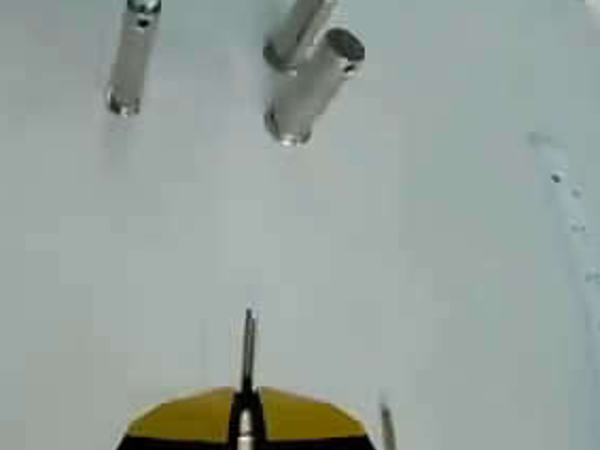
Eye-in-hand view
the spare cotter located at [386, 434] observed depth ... 19.1 cm.
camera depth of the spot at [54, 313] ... 14.9 cm.
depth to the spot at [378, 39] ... 30.2 cm.
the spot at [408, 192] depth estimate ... 25.2 cm.
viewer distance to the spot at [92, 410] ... 14.2 cm.
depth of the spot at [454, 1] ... 39.6 cm.
